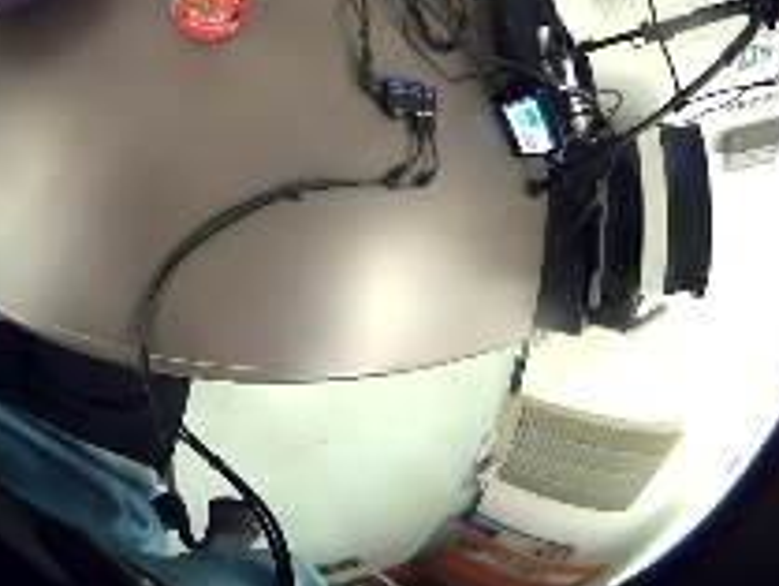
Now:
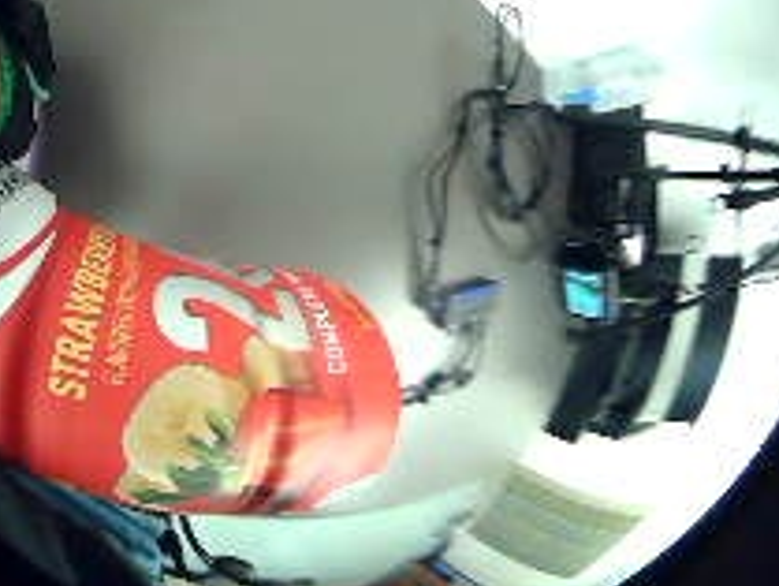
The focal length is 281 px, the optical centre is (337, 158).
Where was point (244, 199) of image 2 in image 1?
out of view
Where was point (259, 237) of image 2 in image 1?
hidden
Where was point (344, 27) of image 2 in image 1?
out of view
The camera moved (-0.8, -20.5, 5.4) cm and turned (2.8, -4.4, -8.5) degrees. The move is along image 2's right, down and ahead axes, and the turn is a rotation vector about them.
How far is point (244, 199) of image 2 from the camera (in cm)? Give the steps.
In image 1: out of view, so can't triangulate
Depth: about 20.3 cm
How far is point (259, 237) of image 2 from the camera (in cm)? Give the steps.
In image 1: hidden, so can't triangulate
Depth: about 20.5 cm
